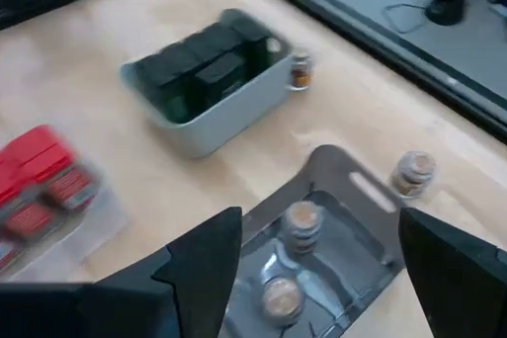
<question>Would moving right or moving left take the gripper toward the small round spice jar at (412,176)?</question>
<answer>right</answer>
<question>where is the small round spice jar at (412,176) relative to the dark smoky tray at (342,274) in camera left/right, up/down, forward/back terms? [cm]</question>
<answer>right by 7.9; up by 10.5; forward by 0.9</answer>
